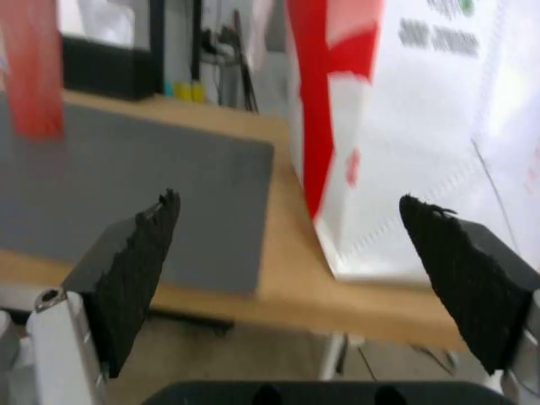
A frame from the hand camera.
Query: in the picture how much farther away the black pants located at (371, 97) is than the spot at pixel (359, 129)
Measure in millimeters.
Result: I'd need a view that shows the black pants, and this one doesn't.
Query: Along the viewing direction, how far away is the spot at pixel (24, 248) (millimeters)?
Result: Roughly 218 mm
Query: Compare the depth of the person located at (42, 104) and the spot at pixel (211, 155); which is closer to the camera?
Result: I'd need a view that shows the person, and this one doesn't.
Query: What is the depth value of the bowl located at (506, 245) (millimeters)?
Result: I don't see any bowl in this image.
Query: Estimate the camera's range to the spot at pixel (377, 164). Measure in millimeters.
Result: Roughly 224 mm
